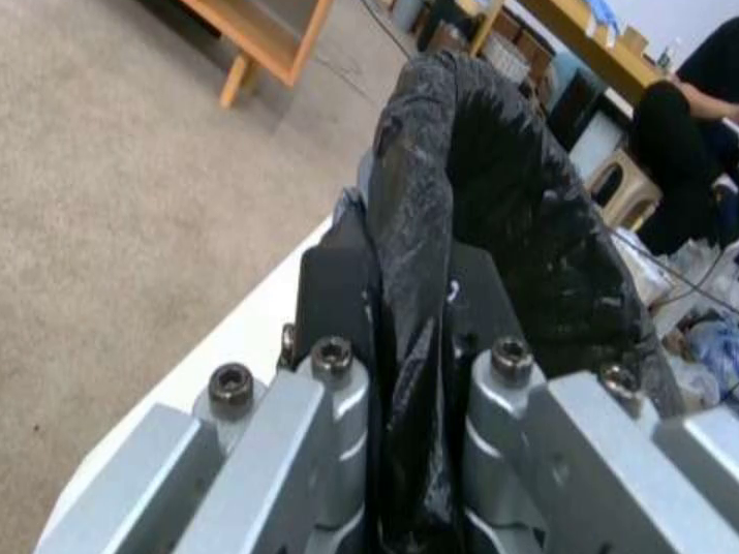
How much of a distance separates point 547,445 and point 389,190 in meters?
0.052

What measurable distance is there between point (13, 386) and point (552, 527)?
0.710 metres

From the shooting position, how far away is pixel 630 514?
6.4cm

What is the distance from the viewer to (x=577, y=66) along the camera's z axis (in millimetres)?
3866

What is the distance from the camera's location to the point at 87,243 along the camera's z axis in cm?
80.4

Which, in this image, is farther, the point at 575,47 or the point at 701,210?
the point at 575,47

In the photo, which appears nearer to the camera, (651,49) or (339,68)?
(339,68)

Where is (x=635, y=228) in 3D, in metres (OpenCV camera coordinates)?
(1.233, -0.171, 2.381)

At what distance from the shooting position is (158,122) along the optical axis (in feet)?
3.710

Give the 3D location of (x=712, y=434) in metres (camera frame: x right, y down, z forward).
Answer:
(0.049, 0.017, 0.074)

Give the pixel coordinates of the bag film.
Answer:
[426,365]

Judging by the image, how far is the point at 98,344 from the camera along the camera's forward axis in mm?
710

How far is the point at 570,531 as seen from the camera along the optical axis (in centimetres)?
7.6

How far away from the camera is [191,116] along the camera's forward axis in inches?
48.26

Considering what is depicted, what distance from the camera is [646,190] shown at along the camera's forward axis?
239.8cm

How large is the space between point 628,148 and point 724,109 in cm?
43.3

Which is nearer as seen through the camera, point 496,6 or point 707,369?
point 707,369

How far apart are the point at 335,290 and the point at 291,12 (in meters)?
1.566
